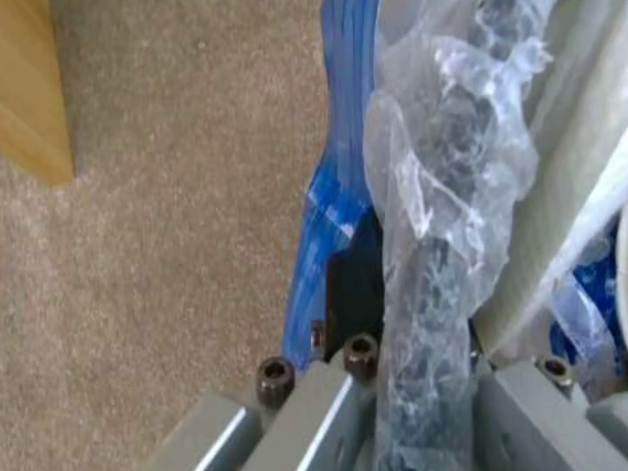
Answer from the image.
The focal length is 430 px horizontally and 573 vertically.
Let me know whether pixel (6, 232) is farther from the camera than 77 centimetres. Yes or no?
no

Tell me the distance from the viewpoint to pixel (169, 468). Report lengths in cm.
approximately 7.6 centimetres

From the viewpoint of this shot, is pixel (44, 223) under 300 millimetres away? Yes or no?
no

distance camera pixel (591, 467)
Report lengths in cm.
approximately 6.6 centimetres

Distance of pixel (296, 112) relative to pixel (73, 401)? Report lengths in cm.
approximately 29.9 centimetres

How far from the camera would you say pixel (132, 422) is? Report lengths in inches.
approximately 15.9 inches

